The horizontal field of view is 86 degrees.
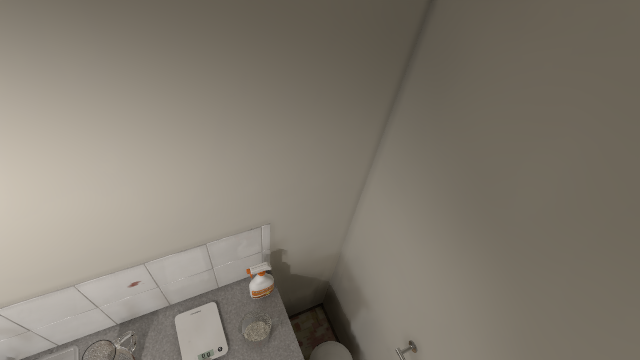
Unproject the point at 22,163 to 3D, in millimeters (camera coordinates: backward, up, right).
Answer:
(-698, 34, -604)

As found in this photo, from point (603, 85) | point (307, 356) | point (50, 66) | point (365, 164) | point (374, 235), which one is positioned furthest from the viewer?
point (307, 356)

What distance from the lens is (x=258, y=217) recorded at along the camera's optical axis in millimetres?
1232

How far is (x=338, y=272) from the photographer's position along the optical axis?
1.961 metres

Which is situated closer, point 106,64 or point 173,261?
point 106,64

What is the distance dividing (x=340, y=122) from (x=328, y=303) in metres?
1.635

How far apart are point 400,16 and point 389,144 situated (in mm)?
427

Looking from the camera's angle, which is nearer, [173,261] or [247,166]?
[247,166]

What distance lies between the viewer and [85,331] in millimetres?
1318

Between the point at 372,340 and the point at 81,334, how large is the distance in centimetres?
128.1

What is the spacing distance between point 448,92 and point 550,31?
10.55 inches

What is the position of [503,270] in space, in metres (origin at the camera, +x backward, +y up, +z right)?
(-0.836, -0.220, 0.446)

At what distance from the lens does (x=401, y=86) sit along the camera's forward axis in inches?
39.75

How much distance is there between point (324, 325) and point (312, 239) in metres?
1.072

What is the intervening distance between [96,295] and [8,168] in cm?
63.9

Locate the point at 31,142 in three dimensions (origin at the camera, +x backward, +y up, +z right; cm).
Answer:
(-67.3, 7.3, -56.5)

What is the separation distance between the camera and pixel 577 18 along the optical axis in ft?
1.822

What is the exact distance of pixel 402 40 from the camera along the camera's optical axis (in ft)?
2.887

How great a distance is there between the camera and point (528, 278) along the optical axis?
0.775 metres

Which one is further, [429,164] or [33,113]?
[429,164]

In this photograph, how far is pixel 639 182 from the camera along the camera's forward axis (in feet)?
1.760

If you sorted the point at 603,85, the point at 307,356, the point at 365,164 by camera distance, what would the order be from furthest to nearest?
1. the point at 307,356
2. the point at 365,164
3. the point at 603,85

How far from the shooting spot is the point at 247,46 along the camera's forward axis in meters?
0.712
